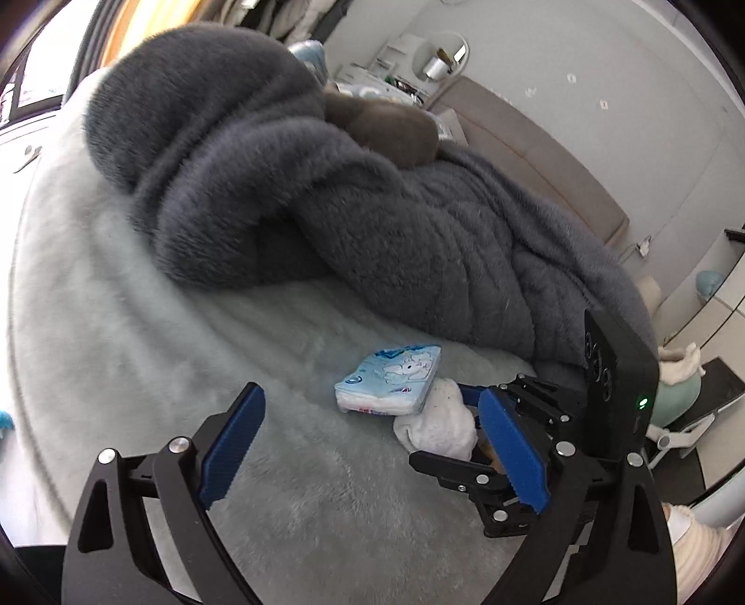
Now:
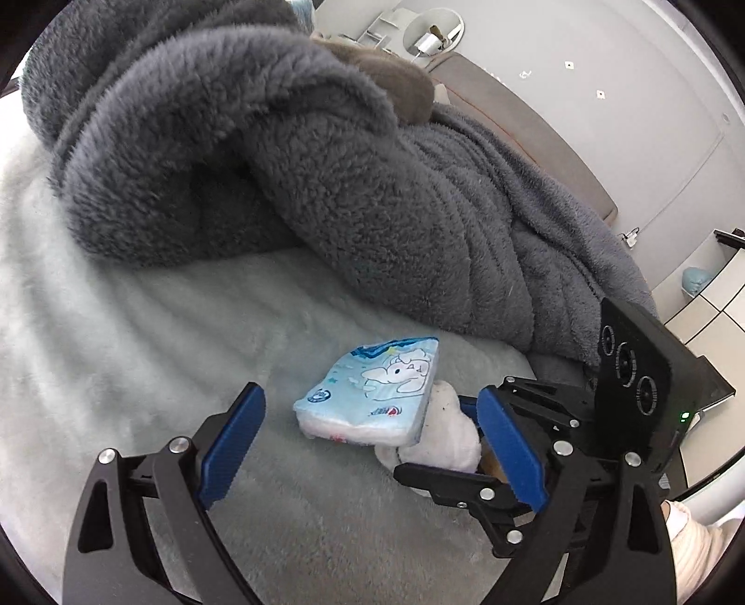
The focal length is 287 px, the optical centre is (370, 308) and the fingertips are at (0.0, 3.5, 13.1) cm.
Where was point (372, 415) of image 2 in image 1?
[391, 392]
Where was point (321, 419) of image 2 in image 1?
[354, 394]
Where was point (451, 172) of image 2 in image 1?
[452, 208]
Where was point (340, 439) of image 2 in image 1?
[367, 410]
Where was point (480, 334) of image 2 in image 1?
[483, 343]
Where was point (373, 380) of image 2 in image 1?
[391, 372]
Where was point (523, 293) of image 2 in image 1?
[520, 307]
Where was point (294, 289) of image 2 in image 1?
[329, 307]
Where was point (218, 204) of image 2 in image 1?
[271, 243]
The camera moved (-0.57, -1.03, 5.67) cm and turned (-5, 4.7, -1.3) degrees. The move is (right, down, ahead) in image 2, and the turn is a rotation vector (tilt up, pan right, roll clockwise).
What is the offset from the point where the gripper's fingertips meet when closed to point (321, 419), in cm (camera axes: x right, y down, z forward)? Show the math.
Same point in image 1: (354, 394)
Lens distortion: small
With the camera's turn undone = (354, 394) rotated by (5, -4.7, 1.3) degrees = (329, 367)
Shift in y = 367 - 419 = -52 px
Pixels from centre = 367 - 308 = 59 px
Depth = (focal length * move down - pixels from centre * move ahead) / shift = (287 * (-1.03) - 59 * 5.67) / (-52) = (-295.61 - 334.53) / (-52) = -630.14 / (-52) = 12.1 cm
Right of the camera ~ -2.2 cm
Down from the camera ~ 5.0 cm
From the fingertips = (right, down, depth) - fingertips = (-2.2, 5.0, 12.1) - (0.0, 3.5, 13.1) = (-2.2, 1.5, -1.0) cm
Between the fingers? maybe
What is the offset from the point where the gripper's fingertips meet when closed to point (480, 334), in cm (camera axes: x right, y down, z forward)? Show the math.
Same point in image 1: (483, 343)
Lens distortion: too large to triangulate
Depth ~ 28.7 cm
Right of the camera ~ 11.6 cm
Down from the camera ~ 2.7 cm
From the fingertips = (right, down, depth) - fingertips = (11.6, 2.7, 28.7) - (0.0, 3.5, 13.1) = (11.6, -0.8, 15.6) cm
Between the fingers? no
